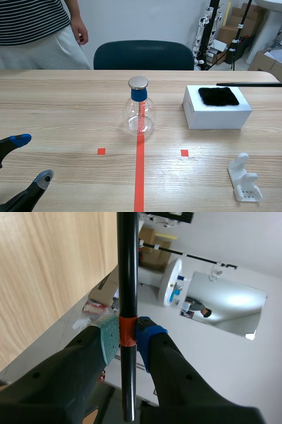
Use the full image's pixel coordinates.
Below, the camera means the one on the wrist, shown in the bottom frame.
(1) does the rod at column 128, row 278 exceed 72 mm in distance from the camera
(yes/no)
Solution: yes
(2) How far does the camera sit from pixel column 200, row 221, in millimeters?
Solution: 1616 mm
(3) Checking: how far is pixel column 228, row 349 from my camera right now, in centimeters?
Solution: 209.7 cm
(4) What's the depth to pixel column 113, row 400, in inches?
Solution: 152.2 in
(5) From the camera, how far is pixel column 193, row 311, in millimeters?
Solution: 2210 mm
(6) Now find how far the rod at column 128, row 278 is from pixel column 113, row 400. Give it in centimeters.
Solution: 426.8 cm
